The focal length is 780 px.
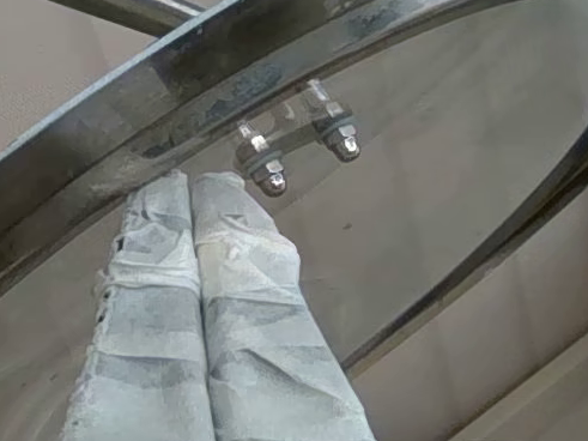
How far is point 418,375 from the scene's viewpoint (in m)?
0.498

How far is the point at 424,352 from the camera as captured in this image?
1.634 ft

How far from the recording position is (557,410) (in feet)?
1.750

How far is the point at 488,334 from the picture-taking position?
0.527m

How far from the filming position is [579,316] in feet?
1.910
